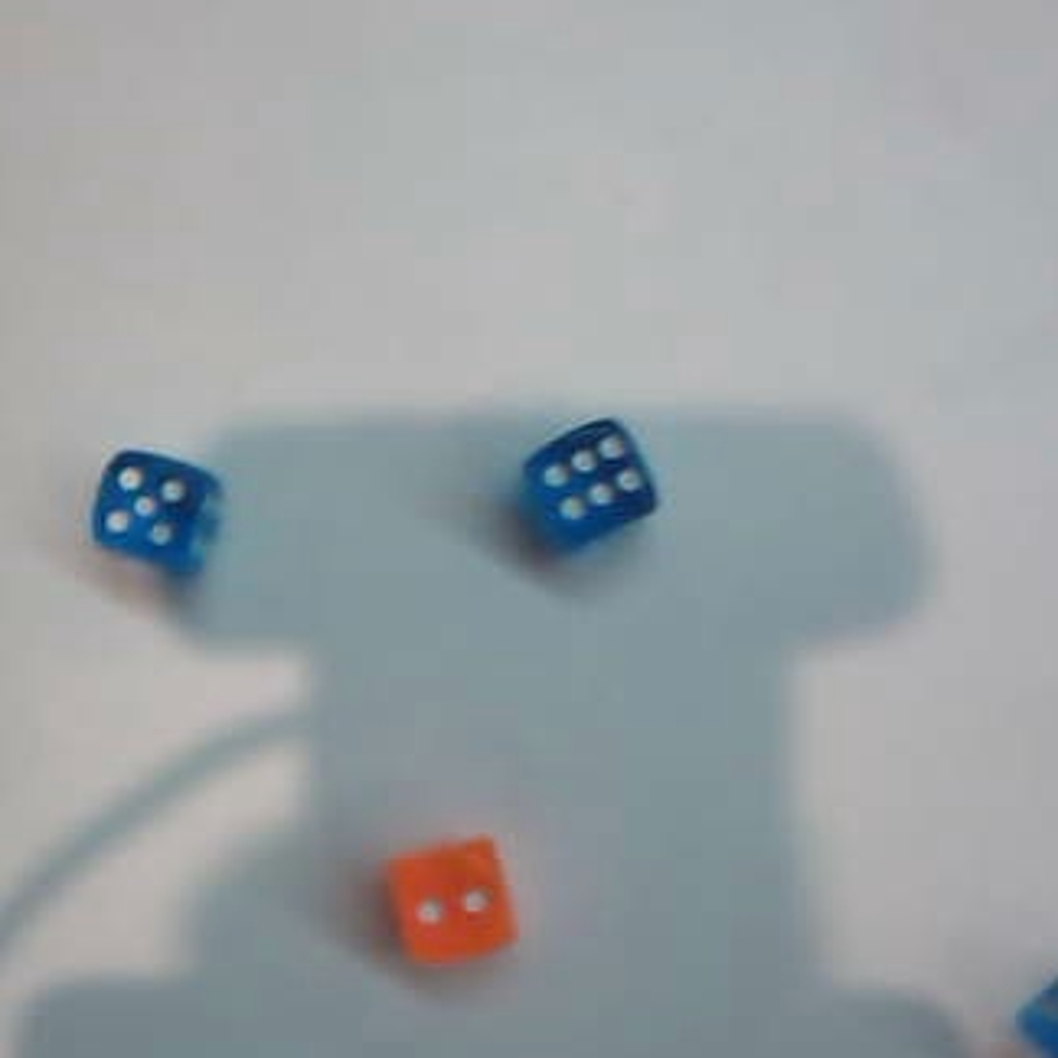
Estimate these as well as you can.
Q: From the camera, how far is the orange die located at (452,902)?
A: 15.9 centimeters.
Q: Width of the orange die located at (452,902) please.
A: 1.3 centimeters.
